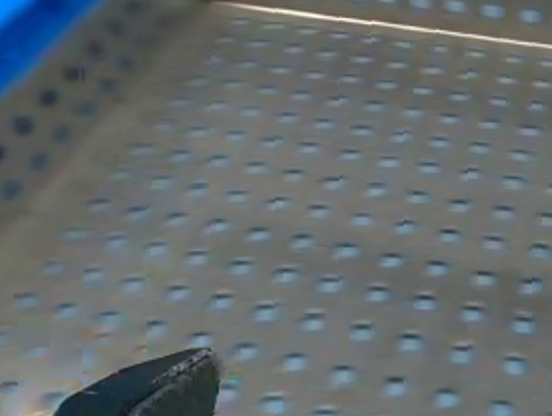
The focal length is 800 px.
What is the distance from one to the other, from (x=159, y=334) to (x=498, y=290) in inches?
4.47

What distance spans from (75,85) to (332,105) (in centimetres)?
10.2

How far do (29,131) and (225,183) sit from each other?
0.072 metres

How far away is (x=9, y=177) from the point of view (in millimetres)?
302

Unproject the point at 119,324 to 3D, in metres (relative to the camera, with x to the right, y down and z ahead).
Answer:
(-0.051, 0.039, 0.271)

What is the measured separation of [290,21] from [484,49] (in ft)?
0.307

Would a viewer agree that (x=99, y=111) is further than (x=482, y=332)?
Yes

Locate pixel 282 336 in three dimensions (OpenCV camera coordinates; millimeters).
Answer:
(2, 42, 259)

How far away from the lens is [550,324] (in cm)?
24.8

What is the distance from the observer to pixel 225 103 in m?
0.353

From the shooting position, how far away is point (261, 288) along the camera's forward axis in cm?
27.5

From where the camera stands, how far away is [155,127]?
347mm

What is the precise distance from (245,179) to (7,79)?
93 millimetres

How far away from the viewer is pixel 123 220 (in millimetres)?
308

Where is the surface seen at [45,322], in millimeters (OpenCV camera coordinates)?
(-76, 39, 276)

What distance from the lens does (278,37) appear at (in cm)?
38.0

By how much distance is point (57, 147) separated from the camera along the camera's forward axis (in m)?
0.325

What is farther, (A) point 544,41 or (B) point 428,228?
(A) point 544,41

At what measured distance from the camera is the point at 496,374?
237 mm

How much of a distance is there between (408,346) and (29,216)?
15.2 centimetres

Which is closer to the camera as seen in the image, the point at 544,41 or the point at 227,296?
the point at 227,296
